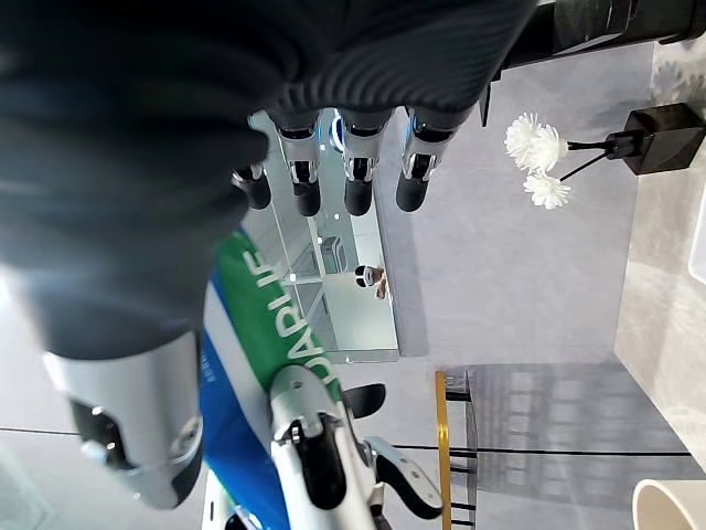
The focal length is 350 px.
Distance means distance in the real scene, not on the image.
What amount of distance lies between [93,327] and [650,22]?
1.534 feet

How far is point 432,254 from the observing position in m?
0.537

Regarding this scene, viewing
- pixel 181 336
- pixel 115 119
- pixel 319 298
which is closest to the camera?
pixel 115 119

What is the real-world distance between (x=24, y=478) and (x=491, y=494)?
126.1 cm

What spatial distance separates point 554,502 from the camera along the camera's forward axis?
70.2 cm

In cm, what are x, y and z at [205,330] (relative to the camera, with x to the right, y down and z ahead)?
(-5.9, 2.1, 15.9)

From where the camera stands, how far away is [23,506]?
3.529 feet

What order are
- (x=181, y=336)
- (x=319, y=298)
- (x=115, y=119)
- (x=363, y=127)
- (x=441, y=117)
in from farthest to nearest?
(x=319, y=298)
(x=363, y=127)
(x=441, y=117)
(x=181, y=336)
(x=115, y=119)

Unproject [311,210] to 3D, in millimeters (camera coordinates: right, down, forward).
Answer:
(-11, -34, 160)

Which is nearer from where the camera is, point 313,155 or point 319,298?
point 313,155

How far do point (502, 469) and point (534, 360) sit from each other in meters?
0.273

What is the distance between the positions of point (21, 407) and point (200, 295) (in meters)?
1.149

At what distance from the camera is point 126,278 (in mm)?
64

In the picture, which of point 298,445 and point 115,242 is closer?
point 115,242

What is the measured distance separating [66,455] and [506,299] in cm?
110.7

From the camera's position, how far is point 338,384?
0.593 ft

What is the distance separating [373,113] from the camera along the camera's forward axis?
0.106m

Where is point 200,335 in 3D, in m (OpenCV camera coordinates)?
(-0.031, 0.012, 0.080)

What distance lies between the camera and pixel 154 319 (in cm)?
7.0

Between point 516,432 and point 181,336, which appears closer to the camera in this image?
point 181,336

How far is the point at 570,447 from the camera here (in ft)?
2.099

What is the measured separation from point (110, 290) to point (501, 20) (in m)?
0.090

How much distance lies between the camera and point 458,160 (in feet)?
1.555
